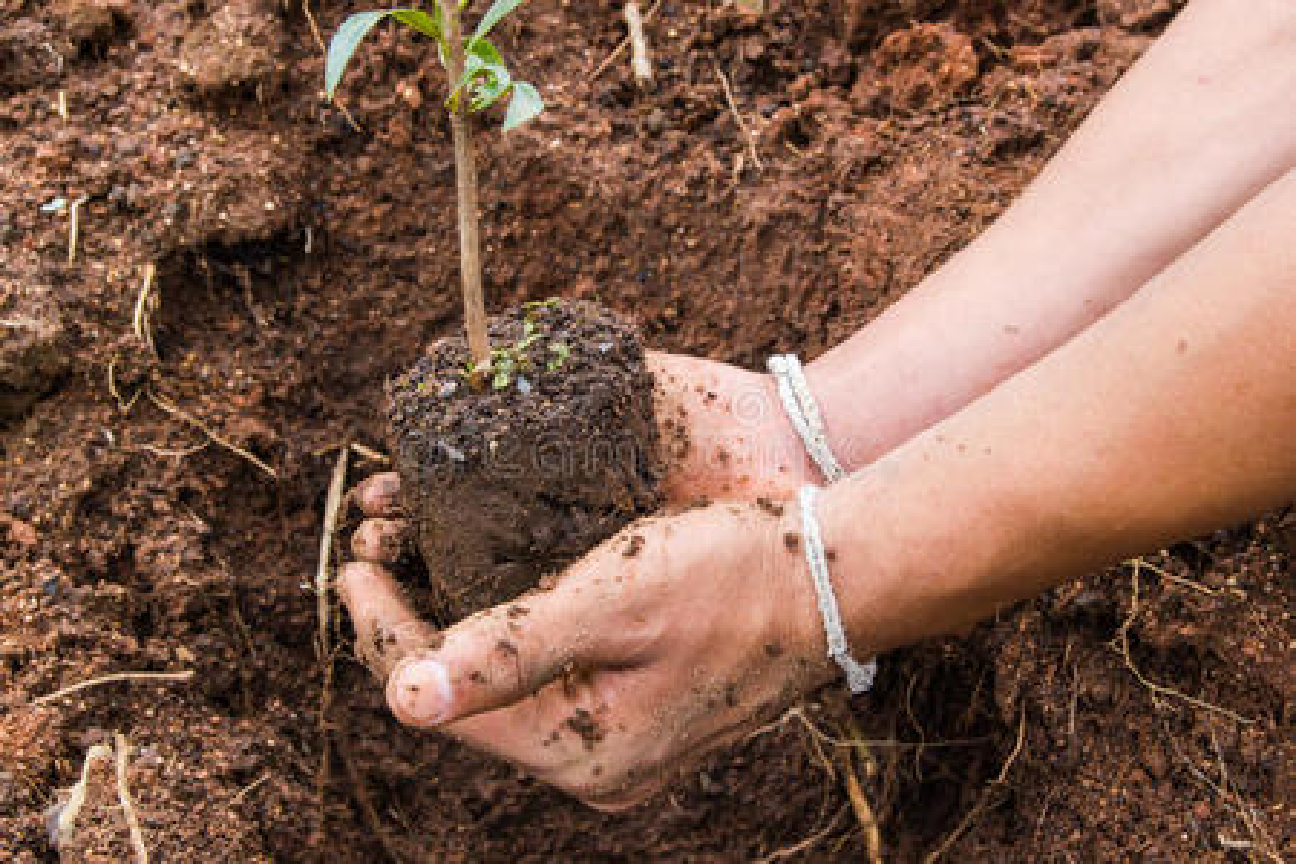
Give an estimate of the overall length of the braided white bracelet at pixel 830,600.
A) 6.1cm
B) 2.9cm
A) 6.1cm
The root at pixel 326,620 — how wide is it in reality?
0.5cm.
